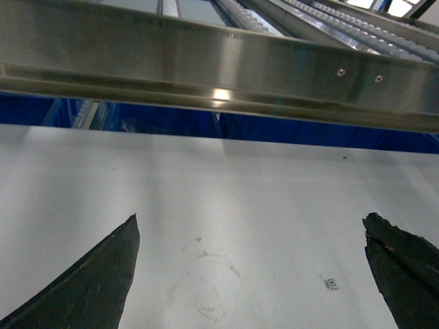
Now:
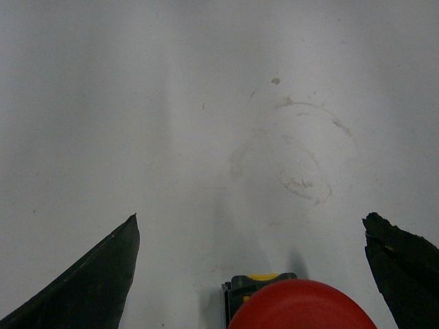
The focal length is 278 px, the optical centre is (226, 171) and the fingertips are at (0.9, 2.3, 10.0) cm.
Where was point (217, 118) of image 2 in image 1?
[161, 264]
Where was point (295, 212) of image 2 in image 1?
[202, 328]
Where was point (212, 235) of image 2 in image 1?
out of view
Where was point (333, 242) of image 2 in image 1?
out of view
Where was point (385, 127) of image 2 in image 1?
[258, 270]
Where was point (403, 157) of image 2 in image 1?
[267, 290]
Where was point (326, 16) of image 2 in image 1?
[232, 195]
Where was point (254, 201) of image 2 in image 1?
[178, 320]
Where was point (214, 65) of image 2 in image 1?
[163, 228]
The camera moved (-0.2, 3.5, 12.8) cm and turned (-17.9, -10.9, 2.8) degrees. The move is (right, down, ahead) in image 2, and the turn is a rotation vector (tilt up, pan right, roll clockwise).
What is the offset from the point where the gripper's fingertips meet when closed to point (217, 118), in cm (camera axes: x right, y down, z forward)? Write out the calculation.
In image 1: (161, 264)
Lens distortion: small
Corrected for the turn = (161, 264) rotated by (17.9, 10.9, -2.8) degrees = (220, 174)
Shift in y = 174 - 118 = 56 px
Pixels from centre = 174 - 171 = 3 px
Depth = (focal length * move down - pixels from centre * move ahead) / shift = (278 * 3.5 - 3 * 12.8) / 56 = (973 - 38.4) / 56 = 934.6 / 56 = 16.7 cm
Right of the camera = (x - centre x) * depth / focal length = (217 - 226) * 16.7 / 278 = -0.5 cm
Down from the camera = (y - centre y) * depth / focal length = (118 - 171) * 16.7 / 278 = -3.2 cm
From the fingertips = (right, down, depth) - fingertips = (-0.5, -3.2, 16.7) - (0.9, 2.3, 10.0) = (-1.4, -5.5, 6.7) cm
Is that point where the fingertips would close? no
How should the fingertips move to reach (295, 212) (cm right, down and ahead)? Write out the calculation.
In image 1: (202, 328)
Lens distortion: small
Corrected for the turn = (202, 328) rotated by (17.9, 10.9, -2.8) degrees = (260, 228)
Shift in x = 260 - 295 = -35 px
Pixels from centre = 260 - 226 = 34 px
Depth = (focal length * move right - pixels from centre * move ahead) / shift = (278 * (-0.2) - 34 * 12.8) / (-35) = (-55.6 - 435.2) / (-35) = -490.8 / (-35) = 14.0 cm
Right of the camera = (x - centre x) * depth / focal length = (295 - 226) * 14.0 / 278 = 3.5 cm
Down from the camera = (y - centre y) * depth / focal length = (212 - 171) * 14.0 / 278 = 2.1 cm
From the fingertips = (right, down, depth) - fingertips = (3.5, 2.1, 14.0) - (0.9, 2.3, 10.0) = (2.6, -0.2, 4.0) cm
Is that point where the fingertips would close? no
